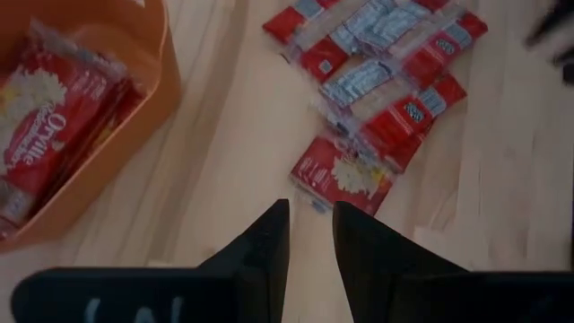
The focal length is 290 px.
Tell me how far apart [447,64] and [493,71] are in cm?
9.5

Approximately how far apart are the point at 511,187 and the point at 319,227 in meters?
0.25

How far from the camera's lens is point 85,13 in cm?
31.9

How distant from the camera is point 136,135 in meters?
0.28

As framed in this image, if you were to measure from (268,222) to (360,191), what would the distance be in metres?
0.25

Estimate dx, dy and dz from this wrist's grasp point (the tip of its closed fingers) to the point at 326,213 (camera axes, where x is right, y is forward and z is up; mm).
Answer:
(32, 214, -35)

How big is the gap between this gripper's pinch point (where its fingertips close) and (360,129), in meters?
0.21

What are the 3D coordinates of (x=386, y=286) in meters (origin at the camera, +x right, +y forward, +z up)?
(0.021, 0.064, -0.027)

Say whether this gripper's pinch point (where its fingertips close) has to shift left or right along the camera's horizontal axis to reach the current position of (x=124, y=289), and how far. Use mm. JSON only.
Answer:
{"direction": "left", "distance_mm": 30}

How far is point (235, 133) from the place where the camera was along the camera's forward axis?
0.33 m

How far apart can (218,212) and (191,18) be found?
0.24m

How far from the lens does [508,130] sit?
0.37m

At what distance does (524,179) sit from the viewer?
360 millimetres

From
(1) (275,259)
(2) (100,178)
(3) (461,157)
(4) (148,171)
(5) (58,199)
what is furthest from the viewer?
(3) (461,157)

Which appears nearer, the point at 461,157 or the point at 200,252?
the point at 200,252

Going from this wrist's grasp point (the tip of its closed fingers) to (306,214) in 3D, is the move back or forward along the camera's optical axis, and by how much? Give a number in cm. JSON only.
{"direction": "forward", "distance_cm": 21.1}

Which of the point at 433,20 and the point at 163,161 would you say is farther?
the point at 433,20

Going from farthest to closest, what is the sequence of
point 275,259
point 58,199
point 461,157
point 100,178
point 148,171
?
point 461,157 > point 148,171 > point 100,178 > point 58,199 > point 275,259

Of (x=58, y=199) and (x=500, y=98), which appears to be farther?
(x=500, y=98)

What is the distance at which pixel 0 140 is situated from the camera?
259mm

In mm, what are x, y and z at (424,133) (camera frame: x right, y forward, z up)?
(155, 331, 36)

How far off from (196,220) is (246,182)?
0.213 feet

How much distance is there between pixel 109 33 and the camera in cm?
33.3

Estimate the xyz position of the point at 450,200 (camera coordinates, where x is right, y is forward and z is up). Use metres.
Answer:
(0.192, 0.343, -0.043)

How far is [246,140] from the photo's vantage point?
1.085 feet

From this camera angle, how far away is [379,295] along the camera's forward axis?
0.07 m

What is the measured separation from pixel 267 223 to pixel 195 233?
244mm
